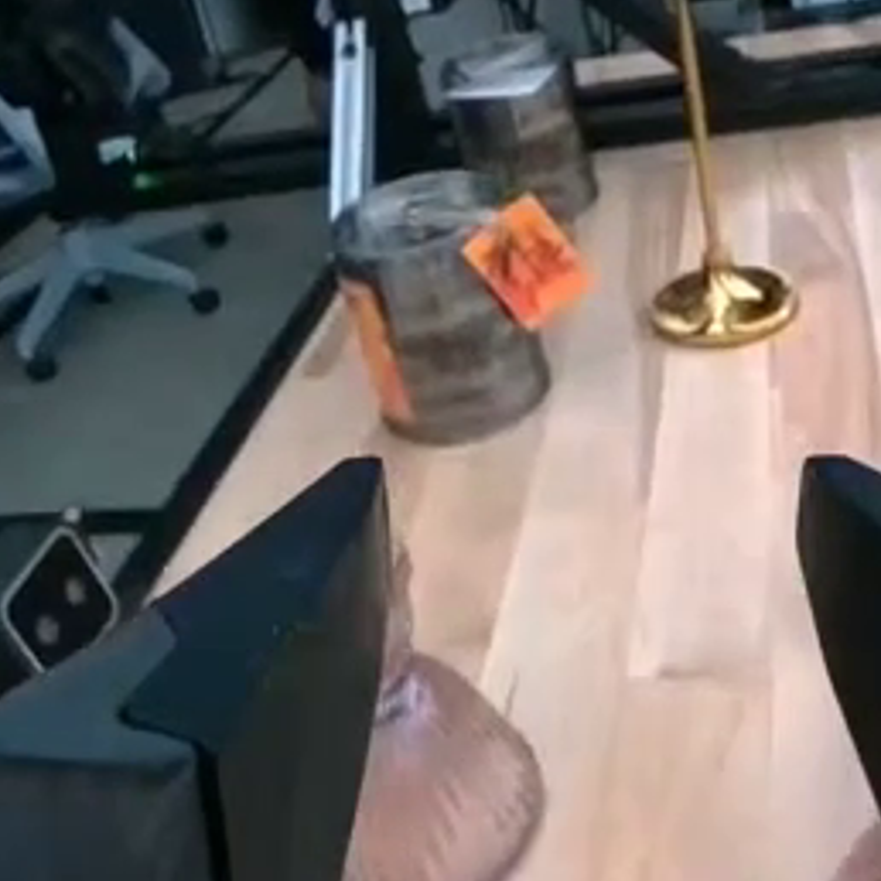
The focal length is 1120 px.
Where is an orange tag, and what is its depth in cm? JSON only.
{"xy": [524, 254], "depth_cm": 43.7}
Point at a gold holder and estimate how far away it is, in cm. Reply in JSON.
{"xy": [729, 302], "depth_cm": 49.7}
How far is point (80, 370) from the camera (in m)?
2.55
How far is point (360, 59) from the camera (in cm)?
68.5
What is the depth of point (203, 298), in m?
2.70
